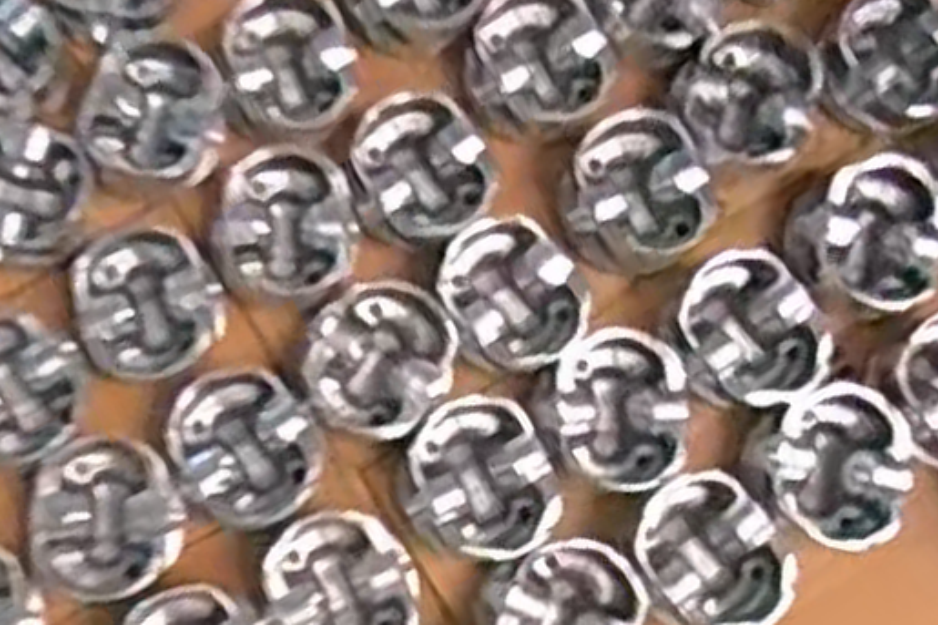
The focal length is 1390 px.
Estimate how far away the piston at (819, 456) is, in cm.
76.7
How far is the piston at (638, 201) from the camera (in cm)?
81.5
